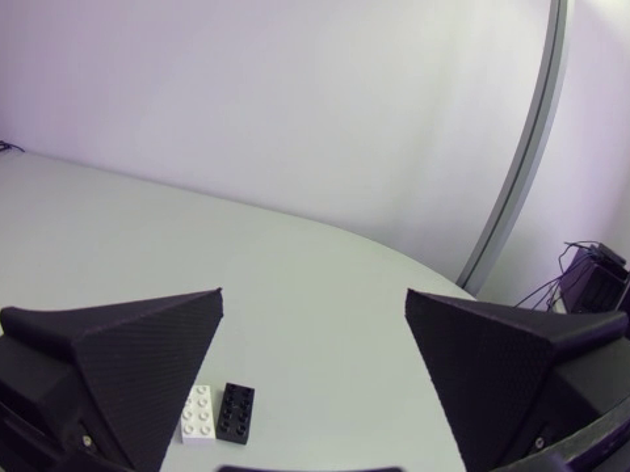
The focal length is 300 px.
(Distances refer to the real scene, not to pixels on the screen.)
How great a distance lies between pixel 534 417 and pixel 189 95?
80.8cm

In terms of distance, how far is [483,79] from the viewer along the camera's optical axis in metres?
0.679

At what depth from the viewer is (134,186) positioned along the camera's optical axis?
2.204 ft

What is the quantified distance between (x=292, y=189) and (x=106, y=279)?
1.731 ft

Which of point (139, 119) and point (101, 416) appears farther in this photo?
point (139, 119)

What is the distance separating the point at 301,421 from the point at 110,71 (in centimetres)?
89.4

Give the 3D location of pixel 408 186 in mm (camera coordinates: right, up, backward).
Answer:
(266, 138, -812)

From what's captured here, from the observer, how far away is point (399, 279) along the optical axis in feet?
2.108

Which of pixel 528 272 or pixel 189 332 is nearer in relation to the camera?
pixel 189 332

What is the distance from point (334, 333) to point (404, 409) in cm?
15.7

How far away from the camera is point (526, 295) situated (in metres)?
1.106

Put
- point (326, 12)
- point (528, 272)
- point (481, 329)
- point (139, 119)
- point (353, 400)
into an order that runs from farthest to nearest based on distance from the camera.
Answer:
point (528, 272) → point (139, 119) → point (326, 12) → point (353, 400) → point (481, 329)

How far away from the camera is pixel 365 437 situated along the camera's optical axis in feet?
0.907

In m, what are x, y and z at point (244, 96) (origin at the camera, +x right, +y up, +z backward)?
(-0.175, 0.343, -0.666)

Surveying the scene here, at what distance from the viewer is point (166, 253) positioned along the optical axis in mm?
476

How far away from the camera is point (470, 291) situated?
2.221 ft

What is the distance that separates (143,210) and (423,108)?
74.0 centimetres

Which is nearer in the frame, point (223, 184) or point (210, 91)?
point (210, 91)

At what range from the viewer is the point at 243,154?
73.2 cm

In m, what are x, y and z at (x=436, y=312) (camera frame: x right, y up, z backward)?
(0.038, -0.025, -0.087)

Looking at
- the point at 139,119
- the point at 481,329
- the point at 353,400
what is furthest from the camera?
the point at 139,119

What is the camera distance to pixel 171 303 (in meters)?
0.077

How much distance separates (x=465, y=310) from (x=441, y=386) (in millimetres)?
29
